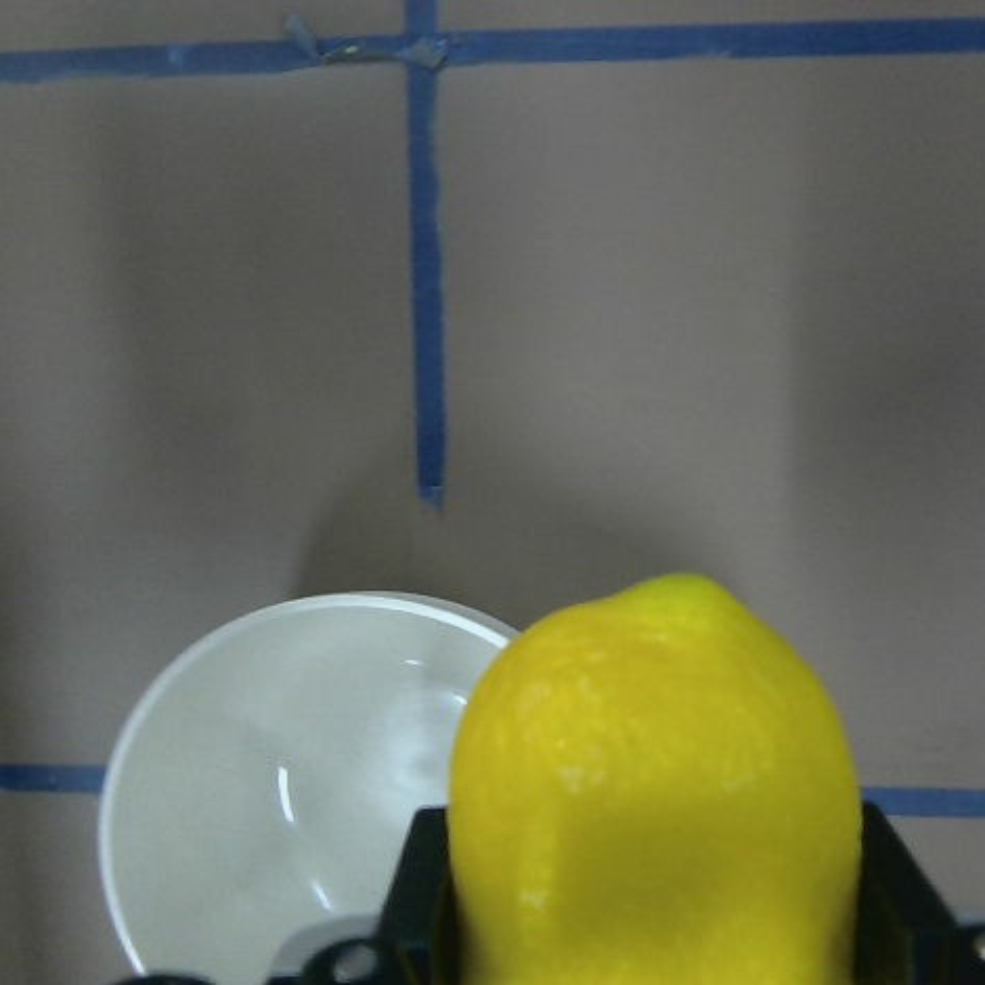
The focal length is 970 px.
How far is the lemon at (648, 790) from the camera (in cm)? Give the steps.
Physical size ≈ 6.1 cm
Opposite edges: (451, 790), (856, 790)
Apparent size = 856 − 451 = 405 px
Distance = focal length × physical size ÷ apparent size = 970 × 6.1 ÷ 405 = 14.6 cm
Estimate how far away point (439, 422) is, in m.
0.313
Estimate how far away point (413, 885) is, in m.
0.130
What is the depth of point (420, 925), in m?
0.120
